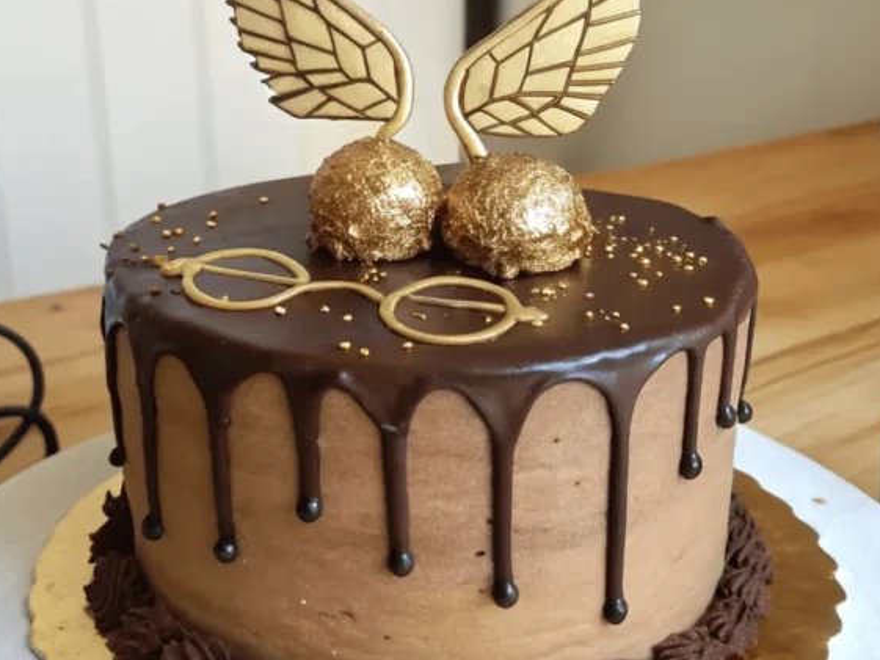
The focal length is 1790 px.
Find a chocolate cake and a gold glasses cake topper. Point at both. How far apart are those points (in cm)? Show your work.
Chocolate cake: pixel (425, 486), depth ~ 42.5 cm
Gold glasses cake topper: pixel (385, 301), depth ~ 44.4 cm
Difference in the image plane ~ 4.6 cm
Depth difference = 44.4 - 42.5 = 1.9 cm
Straight-line distance = sqrt(difference in the image plane**2 + depth difference**2) = sqrt(4.6**2 + 1.9**2) = 5.0 cm
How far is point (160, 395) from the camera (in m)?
0.447
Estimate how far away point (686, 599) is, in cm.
47.3
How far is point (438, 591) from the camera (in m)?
0.435
